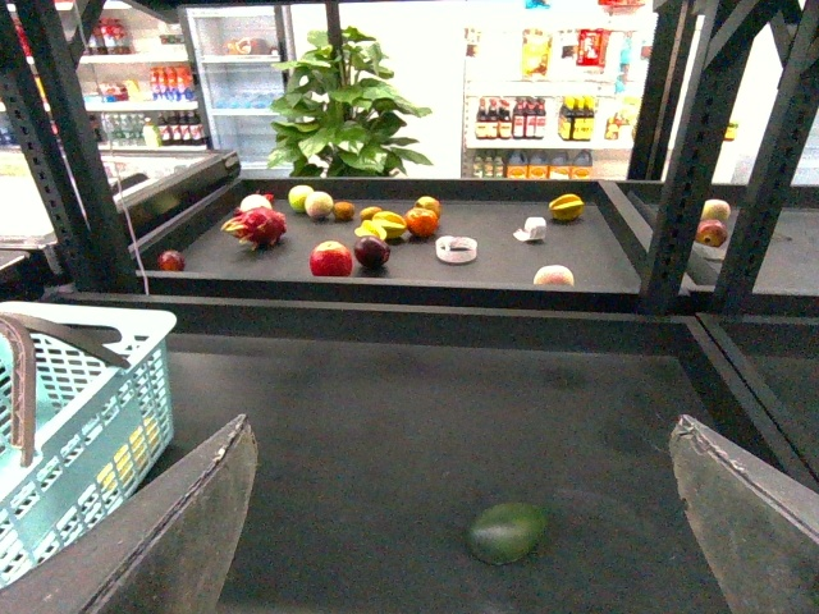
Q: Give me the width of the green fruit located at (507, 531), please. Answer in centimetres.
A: 8.0 cm
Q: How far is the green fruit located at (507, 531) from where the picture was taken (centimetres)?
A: 52.8 cm
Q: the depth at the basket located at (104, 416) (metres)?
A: 0.529 m
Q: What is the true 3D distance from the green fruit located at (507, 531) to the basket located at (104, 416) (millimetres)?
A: 438 mm
